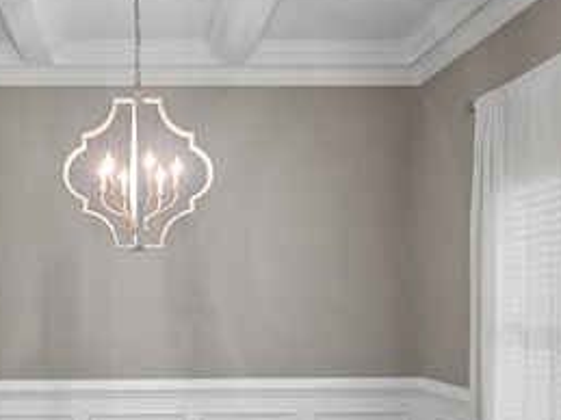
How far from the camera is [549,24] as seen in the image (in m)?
4.57

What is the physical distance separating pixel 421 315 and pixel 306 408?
0.99 meters

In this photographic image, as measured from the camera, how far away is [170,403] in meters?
5.94

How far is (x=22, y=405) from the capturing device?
576 cm

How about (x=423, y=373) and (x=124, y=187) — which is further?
(x=423, y=373)

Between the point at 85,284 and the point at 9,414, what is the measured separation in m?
1.01

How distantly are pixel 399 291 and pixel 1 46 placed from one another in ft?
10.2

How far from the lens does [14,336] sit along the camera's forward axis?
5.79 meters

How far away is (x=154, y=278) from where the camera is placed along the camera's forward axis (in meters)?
6.01

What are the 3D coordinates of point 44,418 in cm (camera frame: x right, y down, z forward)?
(-157, 140, 577)

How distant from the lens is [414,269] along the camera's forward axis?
247 inches

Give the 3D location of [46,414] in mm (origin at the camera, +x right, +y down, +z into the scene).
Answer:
(-1560, 1370, 5779)

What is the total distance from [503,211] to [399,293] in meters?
1.71

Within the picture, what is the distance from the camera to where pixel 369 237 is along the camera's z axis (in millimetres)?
6273

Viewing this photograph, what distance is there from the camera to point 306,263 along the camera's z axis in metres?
6.18

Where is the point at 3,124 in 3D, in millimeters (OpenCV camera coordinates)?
(-1861, -583, 5903)

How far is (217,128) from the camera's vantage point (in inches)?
243

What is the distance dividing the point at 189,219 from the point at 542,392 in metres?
2.66

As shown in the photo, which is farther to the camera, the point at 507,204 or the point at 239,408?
the point at 239,408

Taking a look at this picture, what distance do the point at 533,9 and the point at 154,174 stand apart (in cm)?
206
